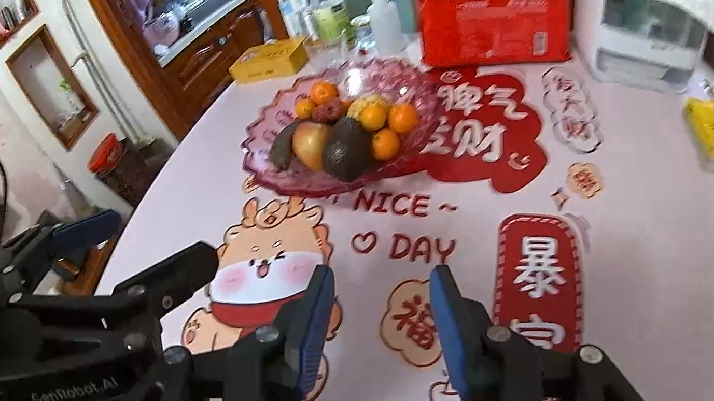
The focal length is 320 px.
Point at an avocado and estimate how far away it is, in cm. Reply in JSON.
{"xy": [347, 155], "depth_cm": 36.4}
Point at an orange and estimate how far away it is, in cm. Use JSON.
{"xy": [384, 141], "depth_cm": 38.5}
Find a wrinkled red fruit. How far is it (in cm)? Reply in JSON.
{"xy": [326, 113], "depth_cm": 41.5}
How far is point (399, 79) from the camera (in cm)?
45.5
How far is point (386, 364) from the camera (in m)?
0.27
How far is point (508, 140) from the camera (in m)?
0.41
